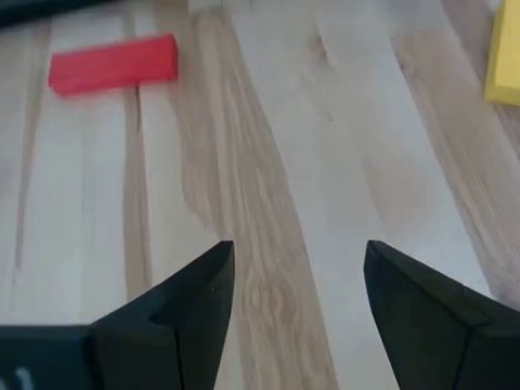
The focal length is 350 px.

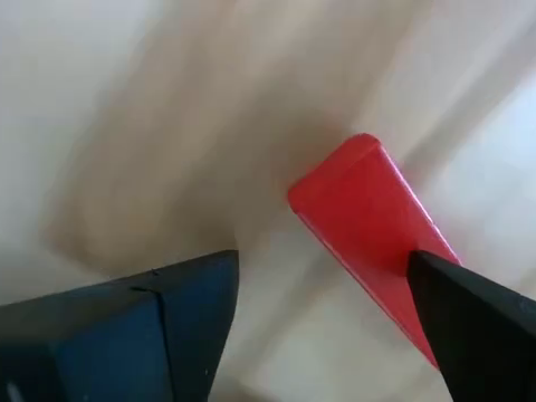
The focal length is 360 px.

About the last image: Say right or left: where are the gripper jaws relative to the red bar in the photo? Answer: Left
